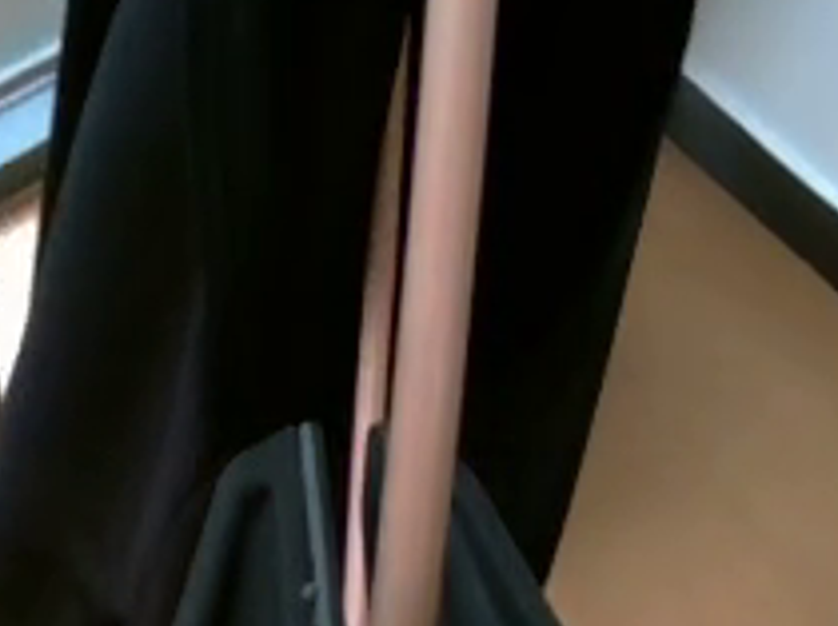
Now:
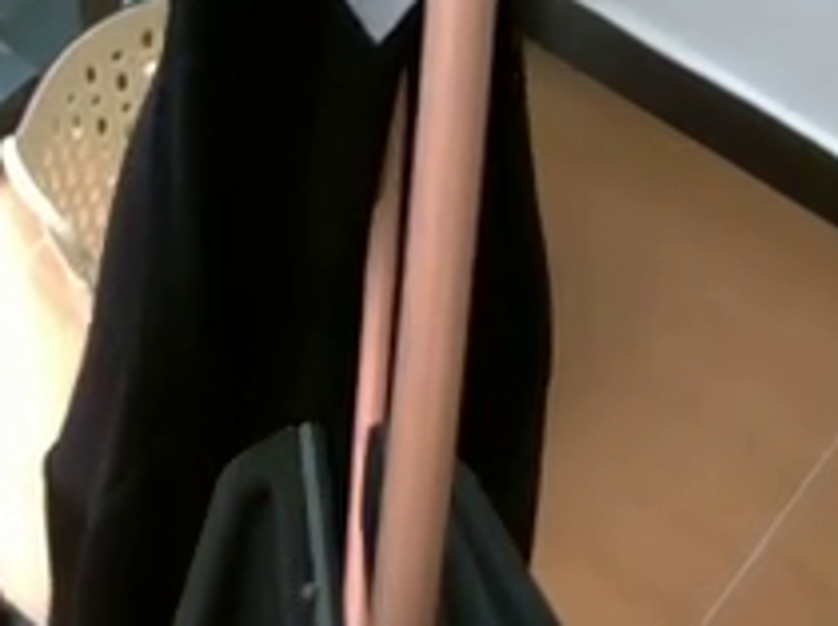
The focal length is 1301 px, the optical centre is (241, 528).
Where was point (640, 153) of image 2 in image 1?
[748, 263]
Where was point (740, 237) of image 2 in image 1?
[832, 366]
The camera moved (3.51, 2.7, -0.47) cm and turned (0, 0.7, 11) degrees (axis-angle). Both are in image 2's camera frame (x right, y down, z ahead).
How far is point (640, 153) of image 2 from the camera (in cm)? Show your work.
Match in image 1: (748, 263)
Lens distortion: small
With the camera's turn undone = (748, 263) rotated by (0, -0.7, -11) degrees = (670, 174)
Shift in x = 670 - 640 = 30 px
Pixels from centre = 670 - 241 = 429 px
Depth = (focal length * move right - pixels from centre * move ahead) / shift = (1301 * 3.51 - 429 * (-0.47)) / 30 = (4566.51 - (-201.63)) / 30 = 4768.14 / 30 = 158.9 cm
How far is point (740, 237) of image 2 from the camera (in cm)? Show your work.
Match in image 1: (832, 366)
Lens distortion: small
With the camera's turn undone = (832, 366) rotated by (0, -0.7, -11) degrees = (772, 259)
Shift in x = 772 - 740 = 32 px
Pixels from centre = 772 - 241 = 531 px
Depth = (focal length * move right - pixels from centre * move ahead) / shift = (1301 * 3.51 - 531 * (-0.47)) / 32 = (4566.51 - (-249.57)) / 32 = 4816.08 / 32 = 150.5 cm
